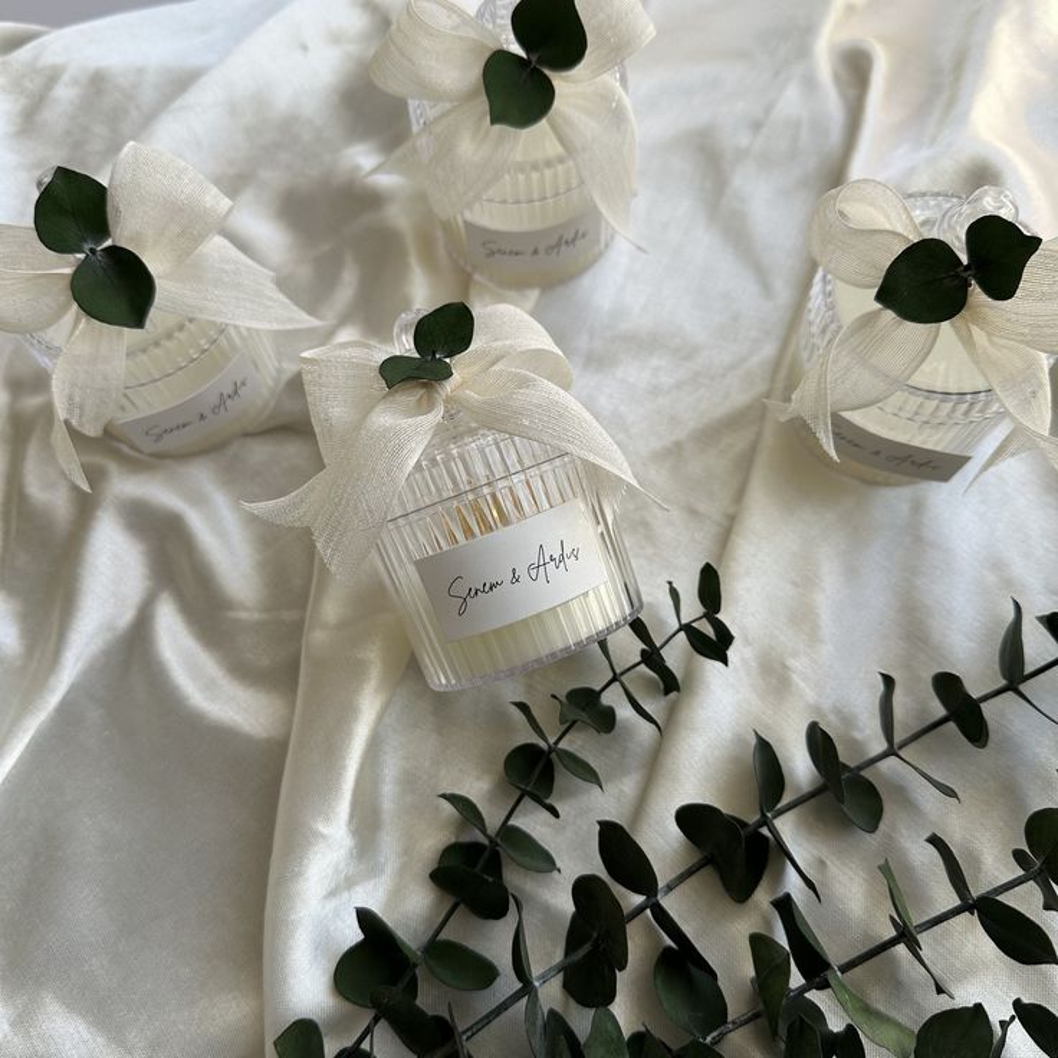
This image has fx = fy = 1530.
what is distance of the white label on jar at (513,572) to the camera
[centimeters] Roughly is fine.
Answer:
44 cm
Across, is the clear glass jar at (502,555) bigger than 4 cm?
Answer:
yes
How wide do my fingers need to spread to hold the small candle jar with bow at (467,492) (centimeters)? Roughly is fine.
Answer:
9 cm
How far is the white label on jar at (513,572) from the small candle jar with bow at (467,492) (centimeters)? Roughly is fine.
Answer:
3 cm
